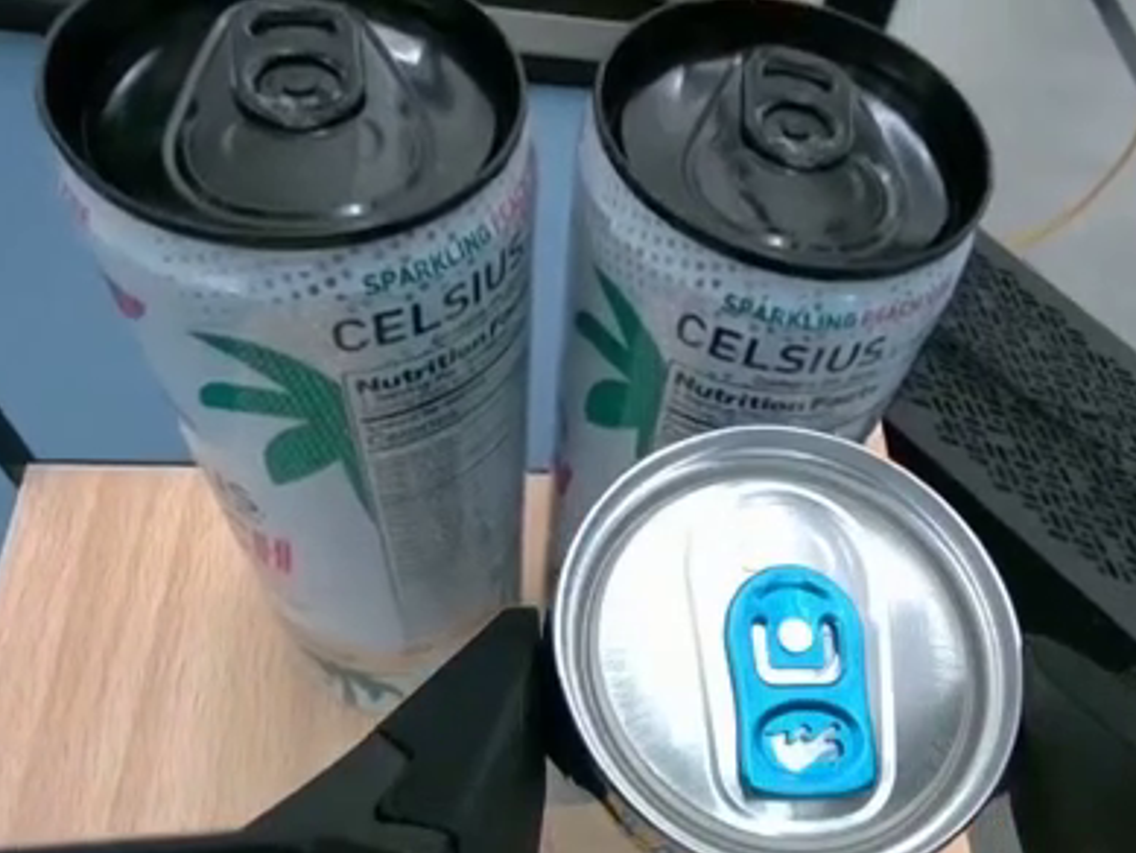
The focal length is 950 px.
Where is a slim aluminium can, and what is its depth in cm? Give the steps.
Position in the image: (784, 147)
Edge pixels: (571, 274), (944, 305)
Span in the image = √((944 - 571)² + (305 - 274)²) = 374 px
Actual span ≈ 5.0 cm
Depth = focal length · actual span / span in the image = 950 · 5.0 / 374 = 12.7 cm
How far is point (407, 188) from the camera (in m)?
0.107
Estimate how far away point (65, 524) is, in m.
0.237
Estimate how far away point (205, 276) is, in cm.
10.1
